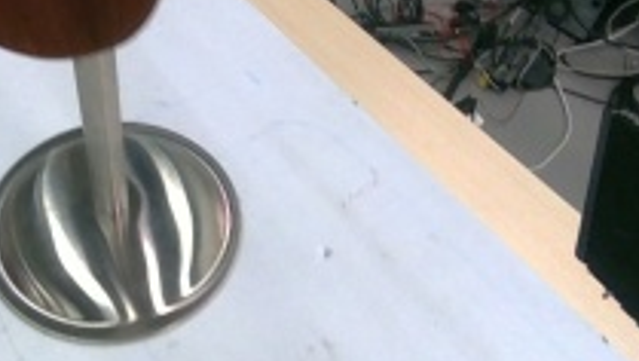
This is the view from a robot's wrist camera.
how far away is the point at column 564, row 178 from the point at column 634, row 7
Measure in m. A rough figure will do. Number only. 0.47
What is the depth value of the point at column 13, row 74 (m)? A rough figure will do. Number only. 0.43
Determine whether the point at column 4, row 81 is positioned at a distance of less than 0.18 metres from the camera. Nope
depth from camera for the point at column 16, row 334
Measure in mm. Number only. 325
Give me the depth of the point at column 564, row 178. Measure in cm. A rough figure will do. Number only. 137
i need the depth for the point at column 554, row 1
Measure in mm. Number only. 1604
